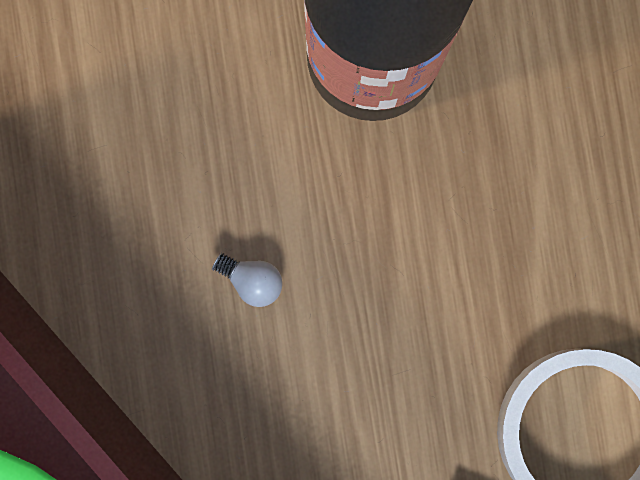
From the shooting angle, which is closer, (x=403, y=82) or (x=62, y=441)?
(x=403, y=82)

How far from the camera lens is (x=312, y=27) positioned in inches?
23.71

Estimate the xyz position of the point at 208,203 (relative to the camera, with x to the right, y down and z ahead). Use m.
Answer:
(-0.063, -0.021, 0.744)

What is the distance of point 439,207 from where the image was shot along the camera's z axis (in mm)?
744

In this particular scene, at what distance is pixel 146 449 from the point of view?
711 millimetres

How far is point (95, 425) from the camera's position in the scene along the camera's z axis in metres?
0.64

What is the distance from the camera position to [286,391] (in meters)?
0.74

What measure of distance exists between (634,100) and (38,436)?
38.6 centimetres

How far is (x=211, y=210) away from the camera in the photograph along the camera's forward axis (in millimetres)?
744

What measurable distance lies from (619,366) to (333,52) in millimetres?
249

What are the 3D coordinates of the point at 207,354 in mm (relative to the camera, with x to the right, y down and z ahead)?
(-63, 64, 739)

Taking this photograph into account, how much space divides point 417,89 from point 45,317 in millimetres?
247

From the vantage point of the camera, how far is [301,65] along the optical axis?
74.9cm

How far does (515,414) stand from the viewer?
2.339 feet

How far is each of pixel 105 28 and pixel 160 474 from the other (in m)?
0.25

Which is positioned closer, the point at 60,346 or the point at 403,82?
the point at 403,82
